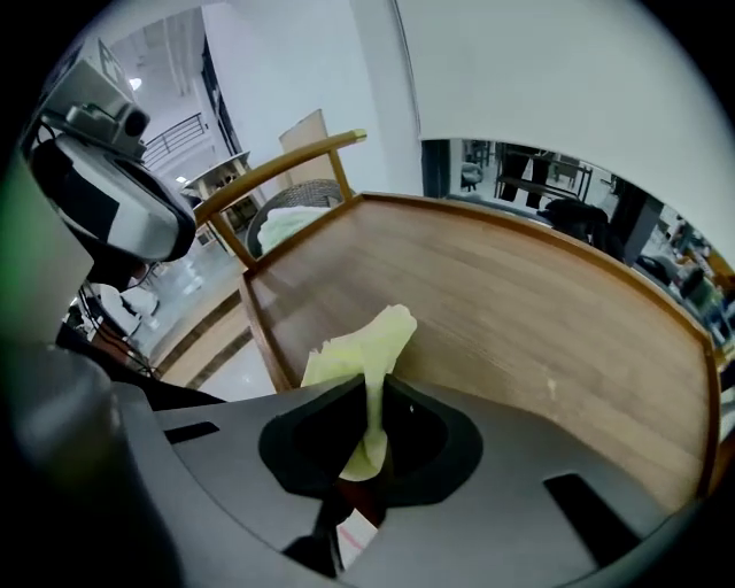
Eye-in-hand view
How far is it from the pale yellow cloth located at (364, 350) over to point (404, 241)?
[A] 14.8 cm
[B] 7.3 cm
=> [A] 14.8 cm
What's the range from the camera to the pale yellow cloth located at (364, 350)?
[A] 11.7 cm
[B] 7.6 cm
=> [A] 11.7 cm
How long would a straight line from point (411, 237) to point (532, 233) be?
[A] 15.0 cm
[B] 32.0 cm
=> [A] 15.0 cm
From the camera, how far is point (433, 260)?
[A] 73.9 cm
[B] 36.4 cm
[C] 17.9 cm
[D] 150.2 cm
=> [C] 17.9 cm
I'm trying to figure out if point (404, 241) or point (247, 215) is closer to the camera. Which?
[A] point (404, 241)
[B] point (247, 215)
=> [A] point (404, 241)
Tell me how far into the scene point (411, 237) sits, measured from the camera.
[A] 21.5 cm
[B] 9.8 cm
=> [A] 21.5 cm
What's the distance from my viewpoint to point (532, 233)?
[A] 8.4 cm
[B] 15.9 cm
=> [B] 15.9 cm
